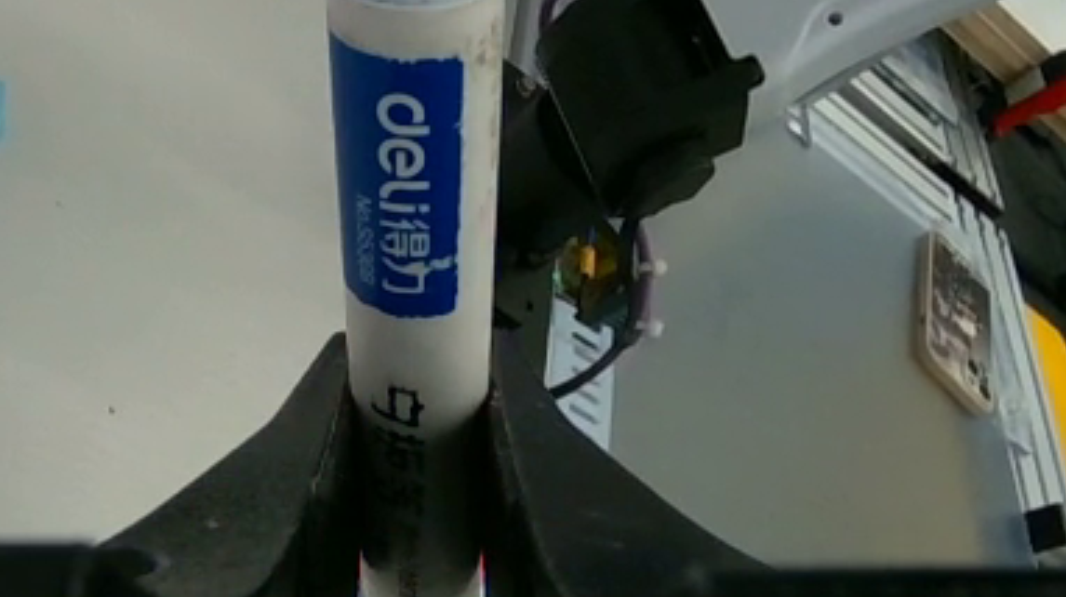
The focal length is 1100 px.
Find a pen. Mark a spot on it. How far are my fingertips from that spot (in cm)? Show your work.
Where the fingertips would meet: pixel (416, 355), depth ≈ 14.9 cm
Pen: pixel (417, 6), depth ≈ 8.9 cm
Forward = object depth - fingertip depth = 8.9 - 14.9 = -6.0 cm
Right of the fingertips ≈ 0.1 cm
Down from the fingertips ≈ -3.6 cm
Total distance = √(forward² + right² + down²) = √((-6.0)² + 0.1² + (-3.6)²) = 7.0 cm
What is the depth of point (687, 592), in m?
0.035
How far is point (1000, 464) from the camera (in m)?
0.747
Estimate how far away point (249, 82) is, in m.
0.484
